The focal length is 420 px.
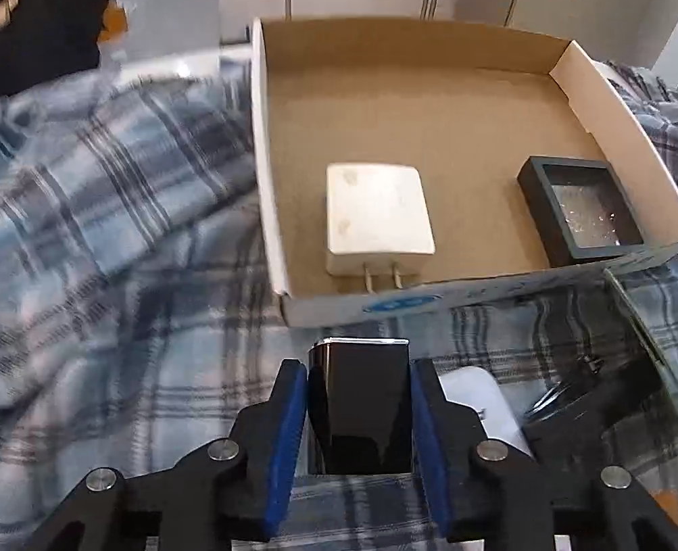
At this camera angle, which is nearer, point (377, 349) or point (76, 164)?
point (377, 349)

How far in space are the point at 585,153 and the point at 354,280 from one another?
0.199 metres

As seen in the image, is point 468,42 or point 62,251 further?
point 468,42

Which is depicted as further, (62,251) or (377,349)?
(62,251)

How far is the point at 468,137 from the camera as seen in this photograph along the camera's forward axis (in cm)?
23.9

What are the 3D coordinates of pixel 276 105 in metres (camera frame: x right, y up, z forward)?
(-0.039, 0.103, 0.236)

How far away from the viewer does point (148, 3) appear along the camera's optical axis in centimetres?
180.8

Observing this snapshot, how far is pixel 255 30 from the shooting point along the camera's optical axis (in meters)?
0.210

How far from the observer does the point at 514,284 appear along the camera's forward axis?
0.548ft

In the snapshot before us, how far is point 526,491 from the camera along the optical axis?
0.061 metres

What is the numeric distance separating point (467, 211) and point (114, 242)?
18.1cm

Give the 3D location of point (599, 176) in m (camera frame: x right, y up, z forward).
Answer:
(0.164, 0.062, 0.220)

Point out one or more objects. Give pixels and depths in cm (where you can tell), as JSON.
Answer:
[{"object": "dark gadget", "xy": [600, 403], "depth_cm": 13.8}, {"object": "white remote", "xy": [475, 395]}, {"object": "glossy black block", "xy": [358, 403], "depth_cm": 11.2}, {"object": "white charger", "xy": [378, 218], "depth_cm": 18.1}, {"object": "plaid cloth", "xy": [86, 247], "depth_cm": 17.3}, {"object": "black framed box", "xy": [580, 207], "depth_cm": 21.6}]

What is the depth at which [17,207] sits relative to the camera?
179 millimetres

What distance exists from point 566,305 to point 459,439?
14.1 cm

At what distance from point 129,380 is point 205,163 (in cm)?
12.1

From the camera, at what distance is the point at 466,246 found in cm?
20.3

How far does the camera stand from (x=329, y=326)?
0.176 m
